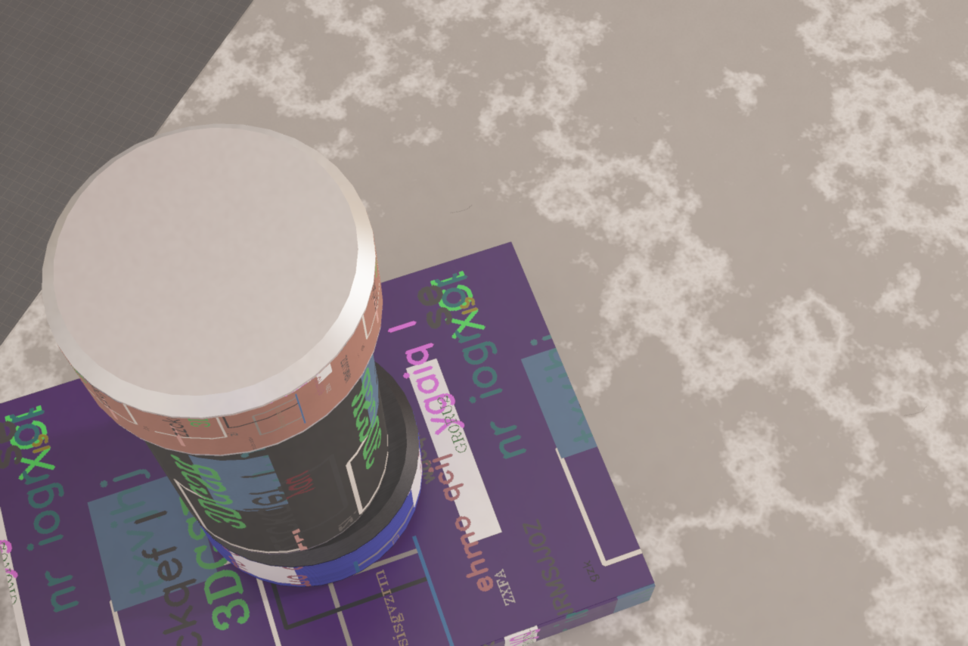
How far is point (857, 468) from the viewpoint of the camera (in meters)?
0.534

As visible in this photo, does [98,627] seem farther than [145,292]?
Yes

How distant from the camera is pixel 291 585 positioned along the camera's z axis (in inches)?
19.13

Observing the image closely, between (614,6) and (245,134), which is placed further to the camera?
(614,6)

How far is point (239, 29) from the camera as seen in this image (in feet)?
2.055

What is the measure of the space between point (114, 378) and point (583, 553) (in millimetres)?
219

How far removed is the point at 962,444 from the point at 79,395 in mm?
344

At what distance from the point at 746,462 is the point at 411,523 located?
135 millimetres

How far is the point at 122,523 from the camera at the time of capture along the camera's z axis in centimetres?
50.2

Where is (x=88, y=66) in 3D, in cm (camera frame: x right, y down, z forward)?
(-40.7, -26.3, 140.7)

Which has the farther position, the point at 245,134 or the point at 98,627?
the point at 98,627

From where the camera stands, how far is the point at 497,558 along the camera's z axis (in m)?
0.496

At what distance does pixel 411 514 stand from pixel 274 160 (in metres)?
0.179

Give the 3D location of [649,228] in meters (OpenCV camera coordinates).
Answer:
(0.071, -0.040, 0.581)

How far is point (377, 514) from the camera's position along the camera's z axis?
46.7cm

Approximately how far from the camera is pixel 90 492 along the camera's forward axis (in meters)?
0.508

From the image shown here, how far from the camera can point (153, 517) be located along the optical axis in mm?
503

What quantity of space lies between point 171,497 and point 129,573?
31 mm

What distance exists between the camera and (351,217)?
1.150 feet

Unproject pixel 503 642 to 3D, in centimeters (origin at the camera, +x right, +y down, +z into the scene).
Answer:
(0.7, 11.4, 48.7)

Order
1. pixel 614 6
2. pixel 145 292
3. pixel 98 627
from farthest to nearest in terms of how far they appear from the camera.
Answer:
pixel 614 6 > pixel 98 627 > pixel 145 292

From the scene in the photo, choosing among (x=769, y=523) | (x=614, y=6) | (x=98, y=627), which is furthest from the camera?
(x=614, y=6)

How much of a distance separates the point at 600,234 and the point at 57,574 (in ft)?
0.838
